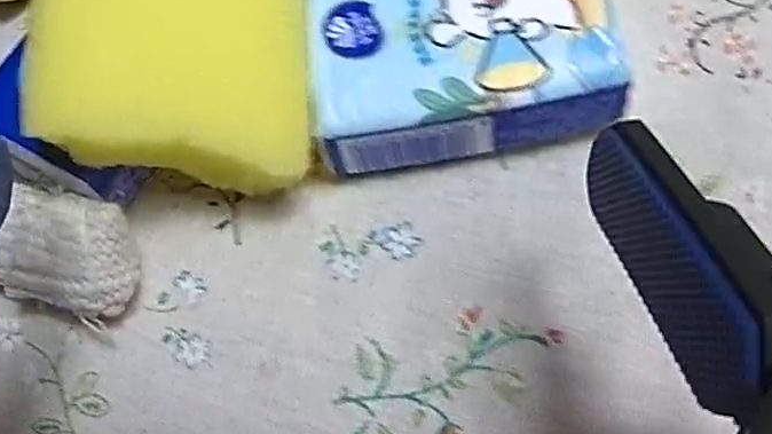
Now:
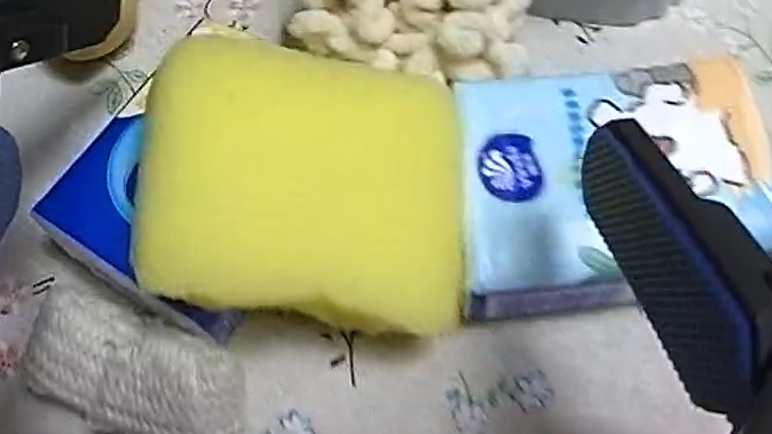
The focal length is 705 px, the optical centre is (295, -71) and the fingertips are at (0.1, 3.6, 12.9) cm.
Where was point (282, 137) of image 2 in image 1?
[136, 4]
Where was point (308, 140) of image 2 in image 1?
[159, 6]
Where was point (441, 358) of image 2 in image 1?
[314, 213]
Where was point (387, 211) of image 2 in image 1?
[234, 64]
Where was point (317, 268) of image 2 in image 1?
[177, 120]
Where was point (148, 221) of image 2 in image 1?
[28, 95]
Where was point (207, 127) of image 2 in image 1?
[72, 5]
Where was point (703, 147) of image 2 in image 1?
out of view
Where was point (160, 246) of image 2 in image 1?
[40, 113]
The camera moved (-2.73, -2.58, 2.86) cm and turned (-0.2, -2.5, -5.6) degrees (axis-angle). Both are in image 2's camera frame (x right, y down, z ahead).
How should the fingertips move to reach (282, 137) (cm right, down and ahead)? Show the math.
Same point in image 1: (136, 4)
Lens distortion: small
Corrected for the turn = (136, 4) rotated by (0.2, 2.5, 5.6) degrees = (162, -13)
Parallax in y = -13 − 137 = -150 px
Pixels from centre = -13 − (-71) = 58 px
Depth = (focal length × move down − pixels from centre × move ahead) ÷ parallax = (705 × (-2.58) − 58 × 2.86) ÷ (-150) = (-1818.9 − 165.88) ÷ (-150) = -1984.78 ÷ (-150) = 13.2 cm
Right of the camera = (x − centre x) × depth ÷ focal length = (282 − 295) × 13.2 ÷ 705 = -0.2 cm
Down from the camera = (y − centre y) × depth ÷ focal length = (137 − (-71)) × 13.2 ÷ 705 = 3.9 cm
Offset = (right, down, depth) − fingertips = (-0.2, 3.9, 13.2) − (0.1, 3.6, 12.9) = (-0.3, 0.3, 0.3) cm
Between the fingers? yes
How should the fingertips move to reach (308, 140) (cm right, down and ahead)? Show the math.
Same point in image 1: (159, 6)
Lens distortion: small
Corrected for the turn = (159, 6) rotated by (0.2, 2.5, 5.6) degrees = (184, -9)
Parallax in y = -9 − 140 = -149 px
Pixels from centre = -9 − (-71) = 62 px
Depth = (focal length × move down − pixels from centre × move ahead) ÷ parallax = (705 × (-2.58) − 62 × 2.86) ÷ (-149) = (-1818.9 − 177.32) ÷ (-149) = -1996.22 ÷ (-149) = 13.4 cm
Right of the camera = (x − centre x) × depth ÷ focal length = (308 − 295) × 13.4 ÷ 705 = 0.2 cm
Down from the camera = (y − centre y) × depth ÷ focal length = (140 − (-71)) × 13.4 ÷ 705 = 4.0 cm
Offset = (right, down, depth) − fingertips = (0.2, 4.0, 13.4) − (0.1, 3.6, 12.9) = (0.1, 0.4, 0.5) cm
Between the fingers? yes
